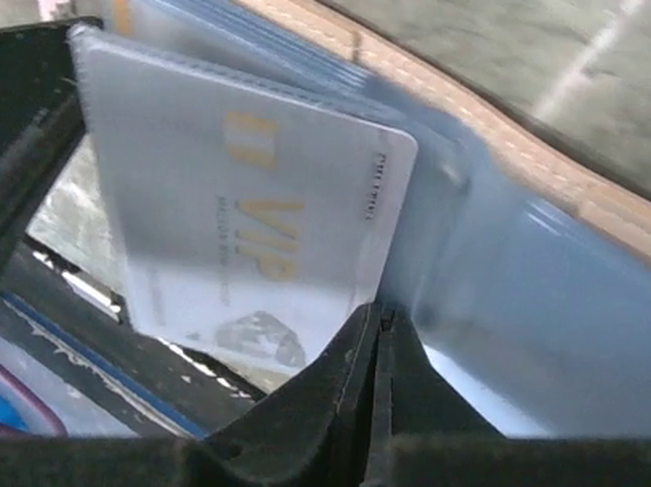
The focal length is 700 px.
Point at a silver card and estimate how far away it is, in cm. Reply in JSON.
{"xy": [244, 220], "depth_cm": 13.4}
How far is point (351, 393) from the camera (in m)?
0.093
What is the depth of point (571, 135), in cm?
10.1
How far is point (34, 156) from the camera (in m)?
0.131
